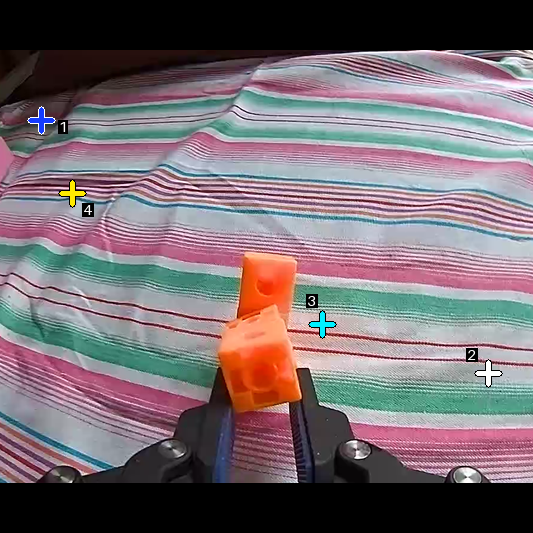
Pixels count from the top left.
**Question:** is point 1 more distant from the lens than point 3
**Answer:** Yes

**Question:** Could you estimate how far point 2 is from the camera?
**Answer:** 0.13 m

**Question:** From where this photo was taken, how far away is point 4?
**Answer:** 0.24 m

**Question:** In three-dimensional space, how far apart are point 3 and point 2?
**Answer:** 0.08 m

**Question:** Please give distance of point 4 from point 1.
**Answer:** 0.21 m

